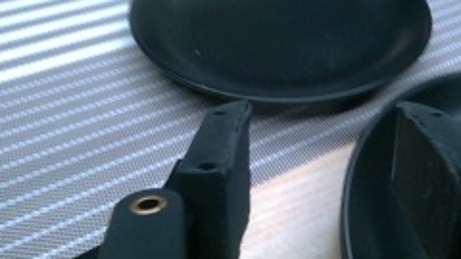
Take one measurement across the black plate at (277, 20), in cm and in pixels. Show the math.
Real span ≈ 20.5 cm
Edges: (129, 21), (429, 21)
Span in pixels = 429 − 129 = 300 px
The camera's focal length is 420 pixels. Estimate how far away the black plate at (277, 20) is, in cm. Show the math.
Depth = focal length × real span / span in pixels = 420 × 20.5 / 300 = 28.7 cm
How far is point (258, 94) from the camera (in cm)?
23.4
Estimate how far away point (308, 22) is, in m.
0.313
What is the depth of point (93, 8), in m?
0.330
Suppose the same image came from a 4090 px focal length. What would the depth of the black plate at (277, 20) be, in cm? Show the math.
Depth = focal length × real span / span in pixels = 4090 × 20.5 / 300 = 279.5 cm
